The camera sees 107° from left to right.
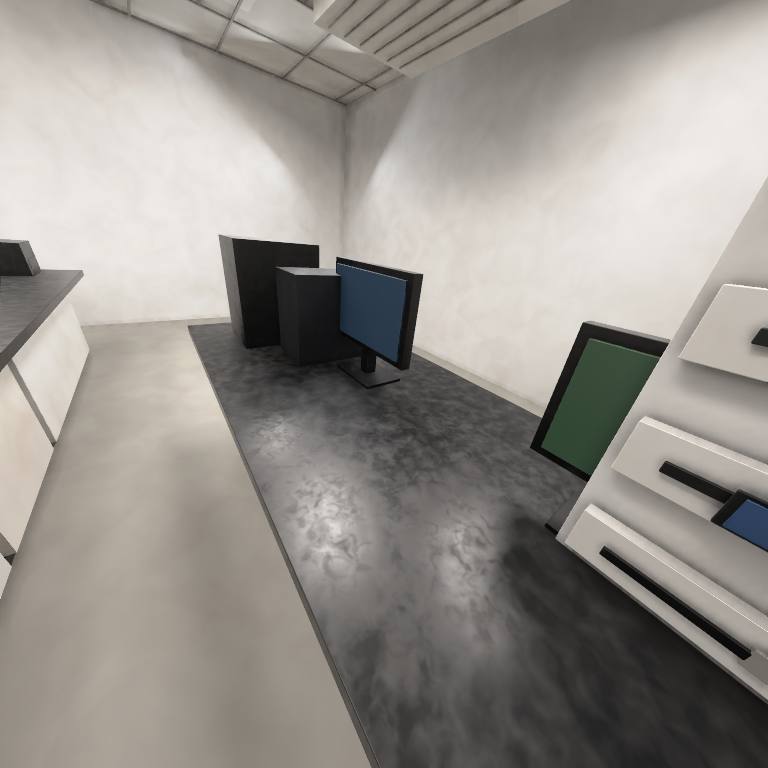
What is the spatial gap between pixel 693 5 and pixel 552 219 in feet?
3.995

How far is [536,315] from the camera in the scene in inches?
110.34

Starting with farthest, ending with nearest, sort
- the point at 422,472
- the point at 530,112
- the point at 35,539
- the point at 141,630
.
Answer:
1. the point at 530,112
2. the point at 35,539
3. the point at 141,630
4. the point at 422,472

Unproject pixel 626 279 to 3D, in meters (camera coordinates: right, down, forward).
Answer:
(1.904, -0.820, 2.212)

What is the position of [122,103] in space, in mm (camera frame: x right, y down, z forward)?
(-2923, -3135, 3150)

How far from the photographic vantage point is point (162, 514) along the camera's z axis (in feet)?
4.834

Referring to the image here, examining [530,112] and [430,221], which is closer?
[530,112]

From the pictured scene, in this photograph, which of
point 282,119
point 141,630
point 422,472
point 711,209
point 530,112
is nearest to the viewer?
point 422,472

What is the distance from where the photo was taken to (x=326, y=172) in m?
4.652

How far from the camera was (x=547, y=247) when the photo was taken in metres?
2.604

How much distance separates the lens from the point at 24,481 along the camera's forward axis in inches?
53.94

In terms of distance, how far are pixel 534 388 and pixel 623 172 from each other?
6.078 ft

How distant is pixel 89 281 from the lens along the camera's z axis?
11.698ft

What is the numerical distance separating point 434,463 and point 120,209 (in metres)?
4.920

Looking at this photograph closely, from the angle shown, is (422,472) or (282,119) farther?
(282,119)

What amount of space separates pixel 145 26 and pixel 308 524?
5.371m

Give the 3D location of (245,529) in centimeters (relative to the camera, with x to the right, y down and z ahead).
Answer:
(-71.0, 74.6, 144.5)

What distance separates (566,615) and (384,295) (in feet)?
3.126

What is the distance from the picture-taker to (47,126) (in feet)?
9.608

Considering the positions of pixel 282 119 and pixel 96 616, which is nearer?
pixel 96 616

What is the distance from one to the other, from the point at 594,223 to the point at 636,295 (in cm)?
67.8

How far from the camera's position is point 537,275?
272.1 centimetres

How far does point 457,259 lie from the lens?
3393 mm
